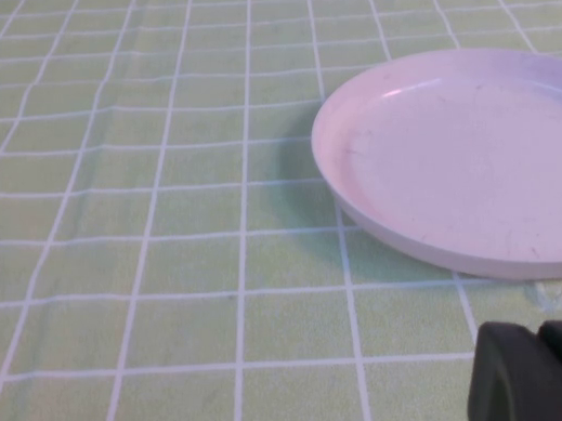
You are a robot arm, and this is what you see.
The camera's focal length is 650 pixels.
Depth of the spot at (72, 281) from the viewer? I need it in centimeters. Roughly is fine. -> Somewhere near 30 cm.
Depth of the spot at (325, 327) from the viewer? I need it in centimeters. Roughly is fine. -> Somewhere near 27 cm.
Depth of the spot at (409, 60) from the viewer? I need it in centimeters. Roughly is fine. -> Somewhere near 41 cm.
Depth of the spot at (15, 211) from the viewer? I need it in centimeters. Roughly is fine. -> Somewhere near 35 cm.
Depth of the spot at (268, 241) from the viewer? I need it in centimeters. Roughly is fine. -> Somewhere near 32 cm.
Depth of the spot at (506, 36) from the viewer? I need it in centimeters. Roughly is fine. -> Somewhere near 46 cm.
